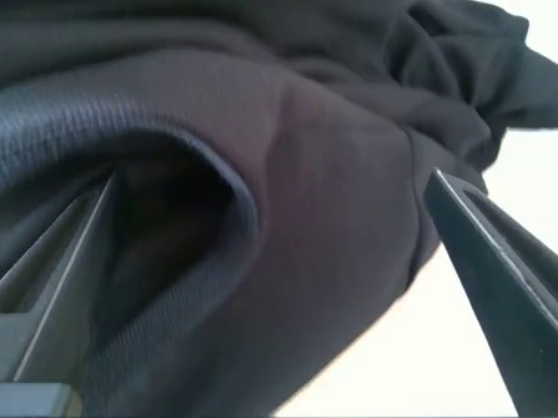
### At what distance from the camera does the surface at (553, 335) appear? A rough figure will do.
9 cm or so.

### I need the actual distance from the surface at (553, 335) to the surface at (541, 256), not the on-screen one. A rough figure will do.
Around 2 cm, point to point.

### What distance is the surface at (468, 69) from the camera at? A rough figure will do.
Depth: 31 cm.

